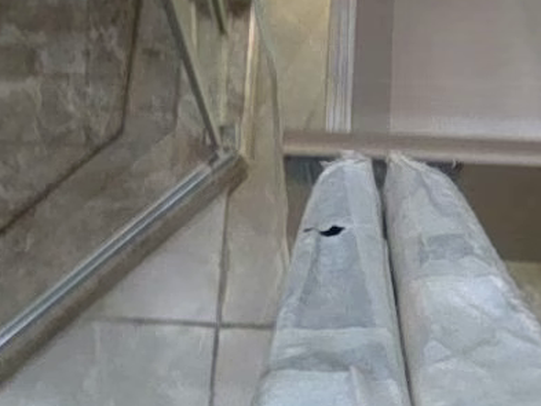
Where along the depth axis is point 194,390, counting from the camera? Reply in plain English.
Relative to the camera, point 194,390 sits at a depth of 89.7 cm.
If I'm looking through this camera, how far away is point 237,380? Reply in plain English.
The distance between the lens and point 237,380 is 90.0 cm.
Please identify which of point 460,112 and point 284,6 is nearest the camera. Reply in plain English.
Between point 460,112 and point 284,6, the lens is nearest to point 460,112.
